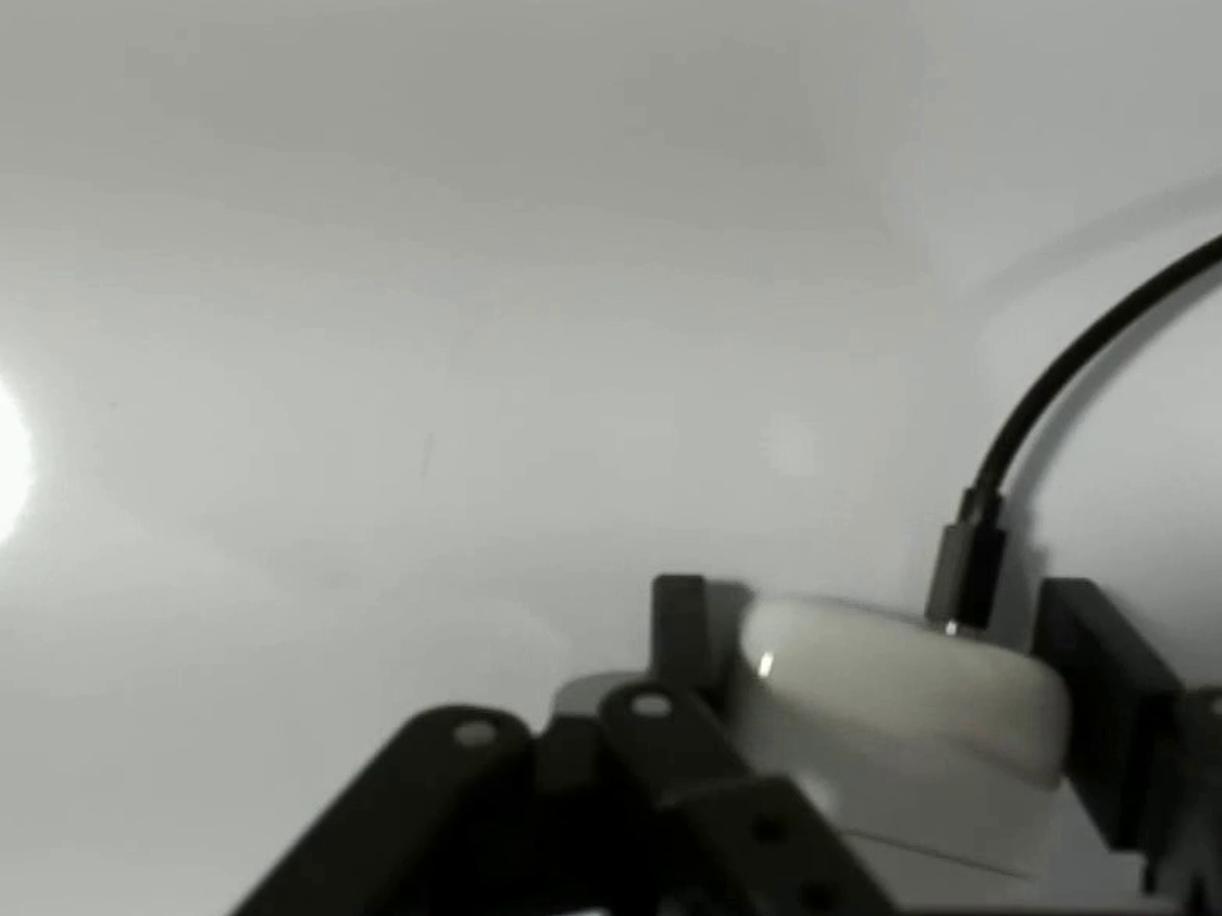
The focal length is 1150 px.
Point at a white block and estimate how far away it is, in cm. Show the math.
Location: (909, 718)
Endpoints: (740, 689), (1065, 774)
Span in pixels = √((1065 − 740)² + (774 − 689)²) = 336 px
Physical span ≈ 4.4 cm
Distance = focal length × physical span ÷ span in pixels = 1150 × 4.4 ÷ 336 = 15.1 cm
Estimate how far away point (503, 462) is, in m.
0.17
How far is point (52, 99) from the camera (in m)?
0.17
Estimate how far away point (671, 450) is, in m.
0.18
